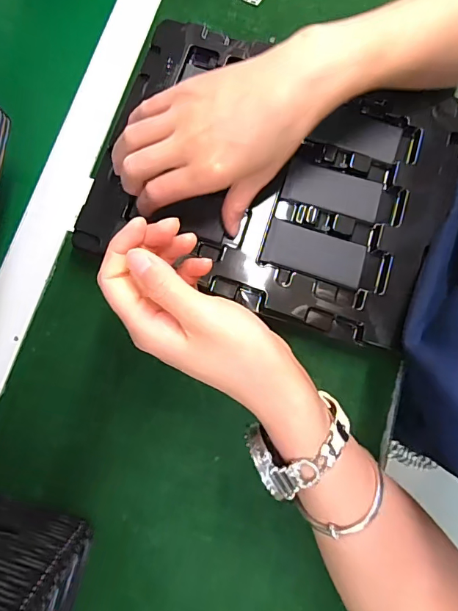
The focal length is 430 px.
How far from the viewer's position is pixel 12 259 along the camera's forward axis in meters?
0.358

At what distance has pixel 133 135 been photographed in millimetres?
279

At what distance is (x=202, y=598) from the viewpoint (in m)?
0.349

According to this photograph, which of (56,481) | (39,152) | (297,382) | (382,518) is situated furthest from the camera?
(39,152)

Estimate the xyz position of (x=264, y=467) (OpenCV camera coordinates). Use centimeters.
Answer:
(1.9, 9.0, 27.0)

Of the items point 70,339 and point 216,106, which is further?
point 70,339

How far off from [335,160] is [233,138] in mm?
117

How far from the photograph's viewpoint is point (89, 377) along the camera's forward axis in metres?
0.355

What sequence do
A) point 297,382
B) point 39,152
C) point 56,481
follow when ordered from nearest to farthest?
1. point 297,382
2. point 56,481
3. point 39,152

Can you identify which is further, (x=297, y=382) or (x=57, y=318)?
(x=57, y=318)

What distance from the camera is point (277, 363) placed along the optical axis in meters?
0.246

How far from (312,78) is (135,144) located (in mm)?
125

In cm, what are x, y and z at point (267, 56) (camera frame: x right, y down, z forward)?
(2.5, -16.6, 26.2)

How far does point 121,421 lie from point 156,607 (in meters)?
0.128

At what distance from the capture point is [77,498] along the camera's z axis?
0.346 meters

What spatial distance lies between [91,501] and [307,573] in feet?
0.547

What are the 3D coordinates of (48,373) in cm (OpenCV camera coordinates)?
(-14.7, 5.1, 34.9)

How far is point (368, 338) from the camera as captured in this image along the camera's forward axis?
0.332 metres

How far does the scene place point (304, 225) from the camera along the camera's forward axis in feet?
1.114

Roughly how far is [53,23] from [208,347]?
416 mm

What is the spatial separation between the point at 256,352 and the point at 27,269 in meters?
0.227

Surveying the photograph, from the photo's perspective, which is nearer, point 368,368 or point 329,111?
point 329,111

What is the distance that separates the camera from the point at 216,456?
1.160 ft
